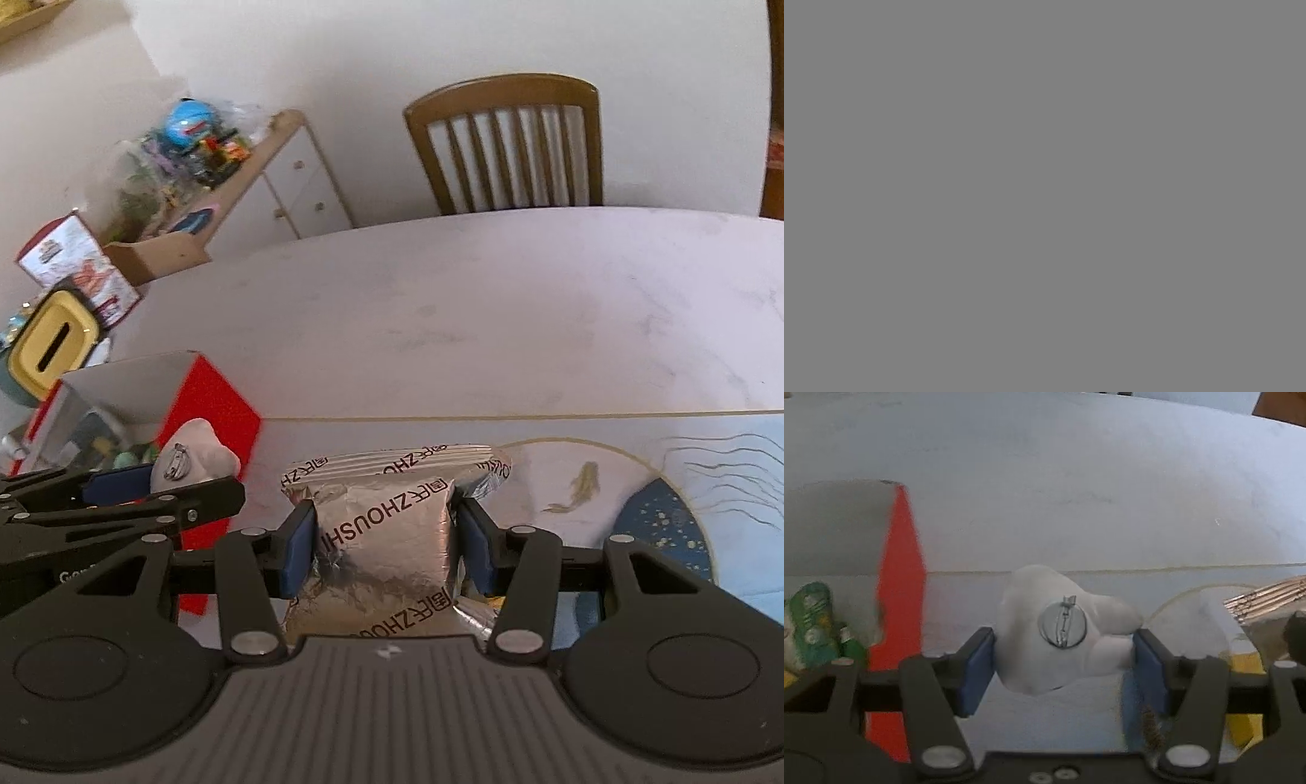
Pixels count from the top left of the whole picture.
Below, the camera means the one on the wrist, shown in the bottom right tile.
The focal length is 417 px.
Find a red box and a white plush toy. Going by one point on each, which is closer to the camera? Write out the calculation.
Red box: pixel (901, 585), depth ~ 25.3 cm
White plush toy: pixel (1059, 632), depth ~ 13.8 cm
Compare the depths: 13.8 < 25.3
Closer to the camera: white plush toy
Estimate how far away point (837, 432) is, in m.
0.45
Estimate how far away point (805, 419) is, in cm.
46.0
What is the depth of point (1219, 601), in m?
0.36
